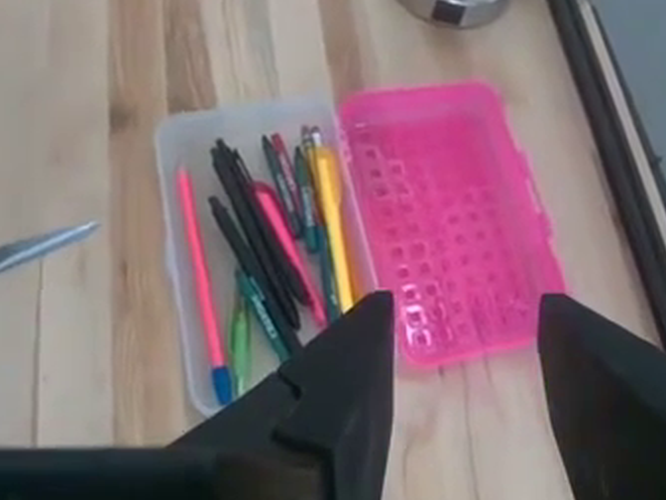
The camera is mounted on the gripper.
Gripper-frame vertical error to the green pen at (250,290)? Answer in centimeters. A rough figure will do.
15 centimeters down

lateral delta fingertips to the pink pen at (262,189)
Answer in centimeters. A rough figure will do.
12 centimeters to the left

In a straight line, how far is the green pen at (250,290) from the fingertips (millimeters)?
356 millimeters

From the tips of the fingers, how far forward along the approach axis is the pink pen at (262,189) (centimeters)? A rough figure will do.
35 centimeters

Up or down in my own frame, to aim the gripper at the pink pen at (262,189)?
down

